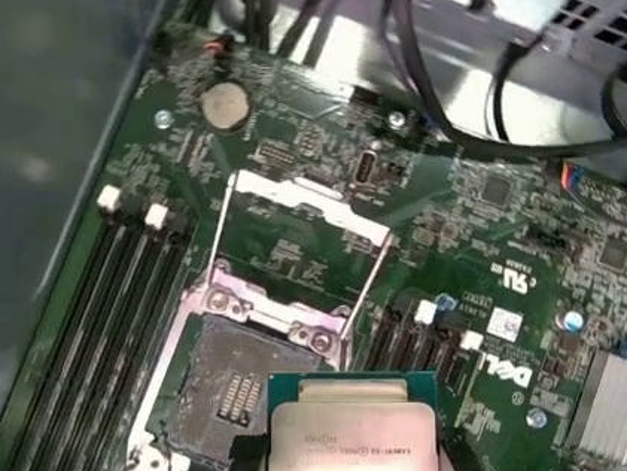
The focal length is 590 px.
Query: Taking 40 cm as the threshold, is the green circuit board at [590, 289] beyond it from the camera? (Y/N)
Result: N
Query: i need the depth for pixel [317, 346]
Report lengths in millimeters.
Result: Maybe 245 mm.
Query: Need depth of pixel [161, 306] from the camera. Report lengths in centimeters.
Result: Close to 24.8 cm.
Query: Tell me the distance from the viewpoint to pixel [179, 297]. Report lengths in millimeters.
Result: Looks like 250 mm.
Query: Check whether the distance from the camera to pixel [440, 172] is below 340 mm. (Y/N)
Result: Y
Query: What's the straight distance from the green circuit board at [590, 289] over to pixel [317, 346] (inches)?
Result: Close to 4.8 in.
